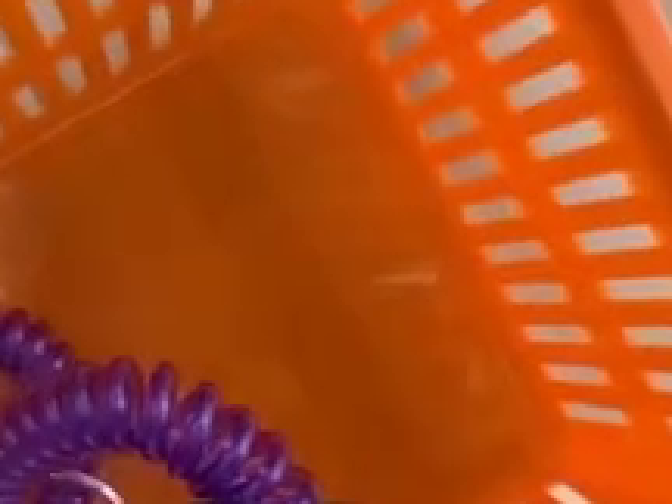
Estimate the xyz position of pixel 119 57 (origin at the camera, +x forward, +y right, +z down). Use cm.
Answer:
(14.3, -3.1, -2.7)

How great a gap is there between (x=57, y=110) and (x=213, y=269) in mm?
34

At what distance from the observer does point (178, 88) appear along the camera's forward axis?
0.519ft

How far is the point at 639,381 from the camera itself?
0.479 ft

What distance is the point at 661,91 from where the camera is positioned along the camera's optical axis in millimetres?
116

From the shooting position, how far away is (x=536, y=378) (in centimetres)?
16.7

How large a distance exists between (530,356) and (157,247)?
6.2 cm

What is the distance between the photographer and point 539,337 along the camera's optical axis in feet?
0.534

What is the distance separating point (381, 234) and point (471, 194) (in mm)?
16

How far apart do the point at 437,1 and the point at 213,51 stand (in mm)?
37

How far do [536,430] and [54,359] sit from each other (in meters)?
0.079

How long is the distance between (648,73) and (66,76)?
2.87 inches

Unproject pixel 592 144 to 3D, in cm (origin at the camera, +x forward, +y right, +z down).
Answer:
(13.0, 3.0, -1.3)

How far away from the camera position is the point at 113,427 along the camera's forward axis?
99 millimetres

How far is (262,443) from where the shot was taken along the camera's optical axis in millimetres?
100

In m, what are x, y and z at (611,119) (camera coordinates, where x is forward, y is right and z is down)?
(0.124, 0.031, -0.015)

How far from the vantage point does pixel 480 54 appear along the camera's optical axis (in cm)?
13.8

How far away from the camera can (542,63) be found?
0.421 feet
